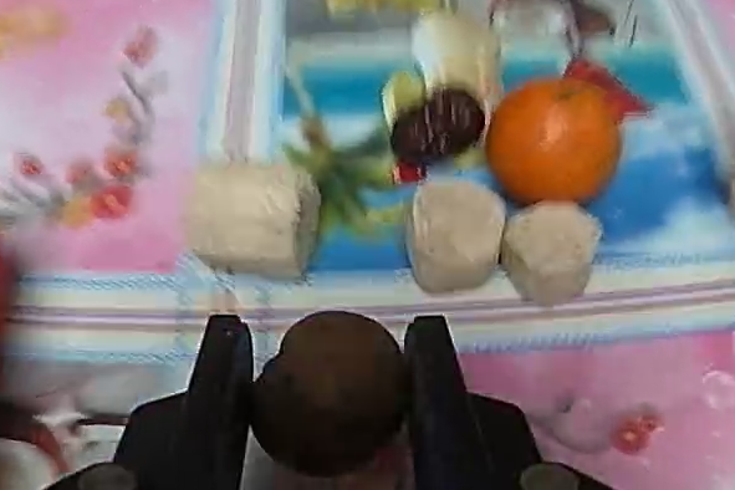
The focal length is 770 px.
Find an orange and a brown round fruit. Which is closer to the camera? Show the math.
Orange: pixel (552, 132), depth ≈ 17.2 cm
Brown round fruit: pixel (331, 396), depth ≈ 10.7 cm
Depths: 10.7 < 17.2
Closer: brown round fruit
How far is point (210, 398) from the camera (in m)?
0.097
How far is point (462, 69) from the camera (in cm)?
22.4
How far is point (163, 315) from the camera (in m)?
0.175
